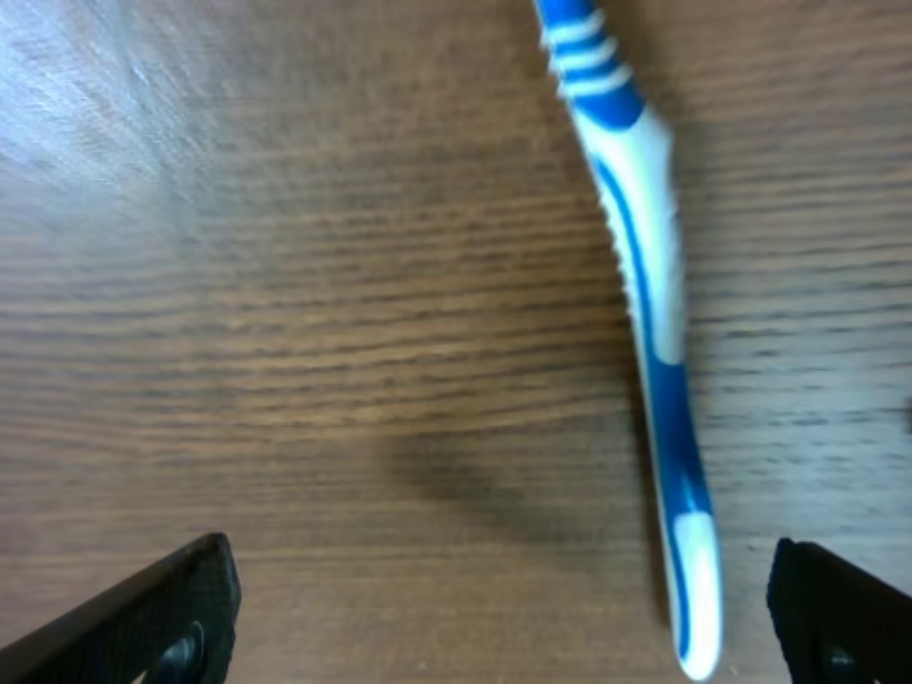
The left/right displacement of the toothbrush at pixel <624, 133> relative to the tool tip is 0.6 in to the right.
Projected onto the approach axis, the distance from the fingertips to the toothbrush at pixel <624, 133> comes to 0.7 in.
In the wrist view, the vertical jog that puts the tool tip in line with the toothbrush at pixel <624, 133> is 2.4 in up.
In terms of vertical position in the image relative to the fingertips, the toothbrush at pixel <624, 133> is further up.
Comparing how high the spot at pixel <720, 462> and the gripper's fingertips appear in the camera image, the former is higher.
